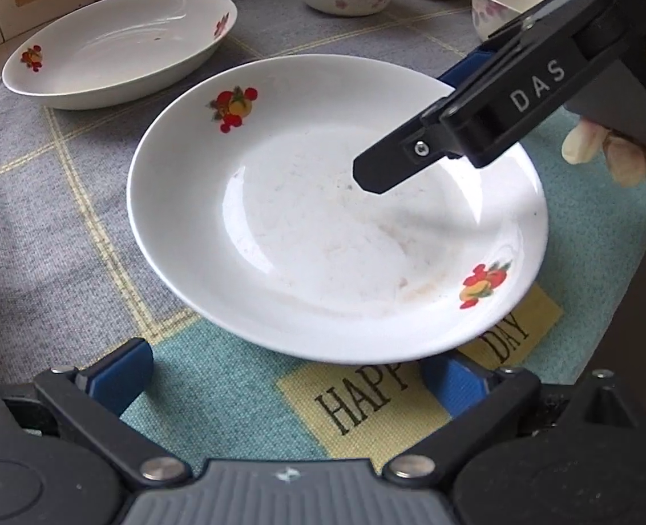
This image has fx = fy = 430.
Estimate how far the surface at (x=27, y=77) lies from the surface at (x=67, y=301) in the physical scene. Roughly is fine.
Around 200 millimetres
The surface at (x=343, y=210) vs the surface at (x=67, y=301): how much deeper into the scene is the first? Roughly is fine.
Around 34 millimetres
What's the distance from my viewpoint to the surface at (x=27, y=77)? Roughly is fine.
Around 233 millimetres
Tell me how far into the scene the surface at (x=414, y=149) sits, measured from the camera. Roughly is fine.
Around 157 millimetres
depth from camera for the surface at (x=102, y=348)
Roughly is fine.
Around 146 millimetres
